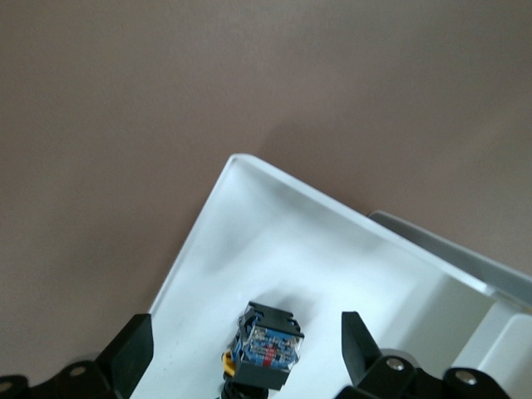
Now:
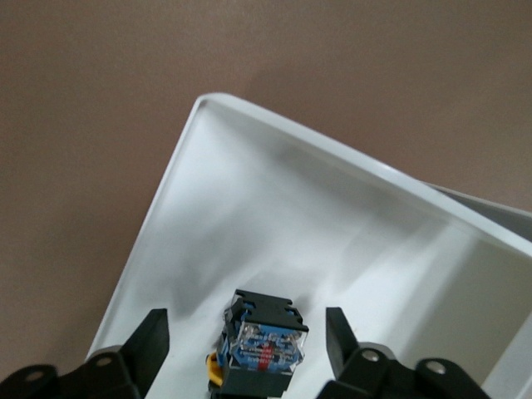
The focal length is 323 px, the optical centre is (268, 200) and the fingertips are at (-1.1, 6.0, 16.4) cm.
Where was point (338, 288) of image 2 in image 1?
[332, 306]
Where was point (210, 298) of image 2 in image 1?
[228, 307]
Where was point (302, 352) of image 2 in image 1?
[298, 354]
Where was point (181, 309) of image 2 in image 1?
[204, 315]
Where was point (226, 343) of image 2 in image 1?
[239, 343]
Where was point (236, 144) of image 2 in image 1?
[256, 189]
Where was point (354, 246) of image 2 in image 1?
[346, 274]
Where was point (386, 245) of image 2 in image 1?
[373, 274]
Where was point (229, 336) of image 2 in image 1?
[242, 337]
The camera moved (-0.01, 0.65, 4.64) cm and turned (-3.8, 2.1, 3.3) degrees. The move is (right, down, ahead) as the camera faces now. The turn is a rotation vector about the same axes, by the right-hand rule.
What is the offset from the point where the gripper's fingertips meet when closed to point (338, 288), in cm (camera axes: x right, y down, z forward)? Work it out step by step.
Same point in image 1: (332, 306)
Lens distortion: small
Corrected for the turn = (332, 306) rotated by (3.8, -2.1, -3.3) degrees = (324, 279)
Parallax in x = 324 − 338 = -14 px
Pixels from centre = 324 − 268 = 56 px
Depth = (focal length × move right − pixels from centre × move ahead) / parallax = (323 × (-0.01) − 56 × 4.64) / (-14) = (-3.23 − 259.84) / (-14) = -263.07 / (-14) = 18.8 cm
Right of the camera = (x − centre x) × depth / focal length = (338 − 268) × 18.8 / 323 = 4.1 cm
Down from the camera = (y − centre y) × depth / focal length = (288 − 200) × 18.8 / 323 = 5.1 cm
From the fingertips = (right, down, depth) − fingertips = (4.1, 5.1, 18.8) − (-1.1, 6.0, 16.4) = (5.2, -0.9, 2.4) cm
Between the fingers? no
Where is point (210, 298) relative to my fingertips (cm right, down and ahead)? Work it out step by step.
Same point in image 1: (228, 307)
Lens distortion: small
Corrected for the turn = (228, 307) rotated by (3.8, -2.1, -3.3) degrees = (222, 287)
Parallax in x = 222 − 210 = 12 px
Pixels from centre = 222 − 268 = -46 px
Depth = (focal length × move right − pixels from centre × move ahead) / parallax = (323 × (-0.01) − (-46) × 4.64) / 12 = (-3.23 − (-213.44)) / 12 = 210.21 / 12 = 17.5 cm
Right of the camera = (x − centre x) × depth / focal length = (210 − 268) × 17.5 / 323 = -3.1 cm
Down from the camera = (y − centre y) × depth / focal length = (298 − 200) × 17.5 / 323 = 5.3 cm
From the fingertips = (right, down, depth) − fingertips = (-3.1, 5.3, 17.5) − (-1.1, 6.0, 16.4) = (-2.0, -0.7, 1.1) cm
Between the fingers? maybe
